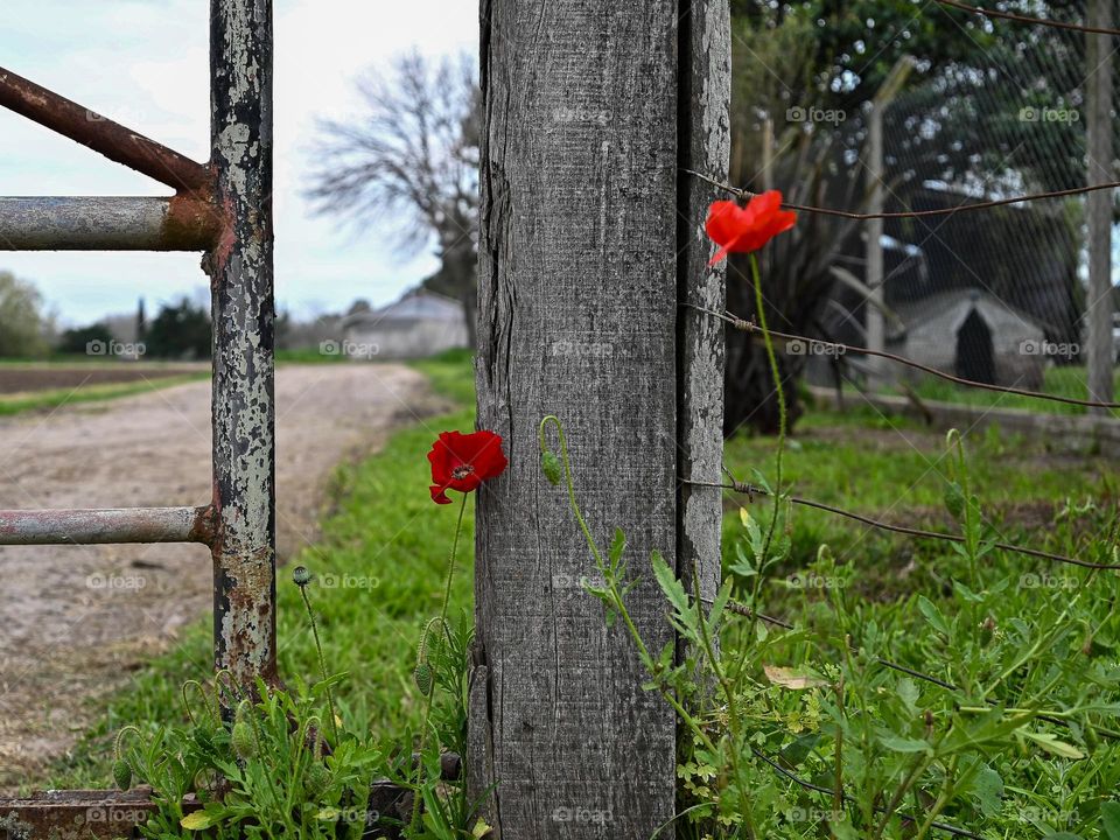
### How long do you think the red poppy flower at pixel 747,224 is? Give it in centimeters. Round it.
6cm or so.

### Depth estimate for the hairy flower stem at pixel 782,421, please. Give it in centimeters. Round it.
Approximately 108cm.

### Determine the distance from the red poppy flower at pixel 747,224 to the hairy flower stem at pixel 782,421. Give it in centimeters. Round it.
Somewhere around 15cm.

